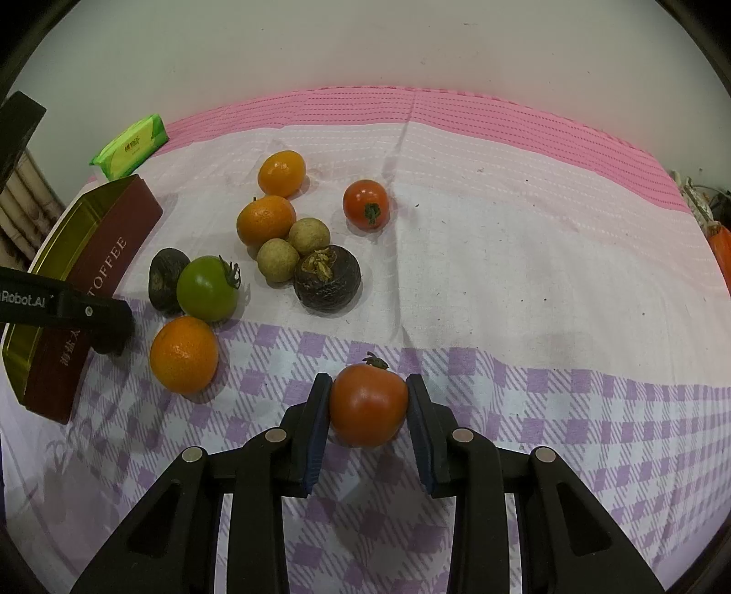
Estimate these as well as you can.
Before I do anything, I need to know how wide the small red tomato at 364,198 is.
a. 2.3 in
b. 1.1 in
b.
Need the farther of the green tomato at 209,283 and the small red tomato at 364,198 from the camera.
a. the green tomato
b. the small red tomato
b.
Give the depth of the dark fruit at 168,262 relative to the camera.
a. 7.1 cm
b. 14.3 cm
b.
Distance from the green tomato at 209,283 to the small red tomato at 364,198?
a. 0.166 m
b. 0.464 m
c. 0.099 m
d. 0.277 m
c.
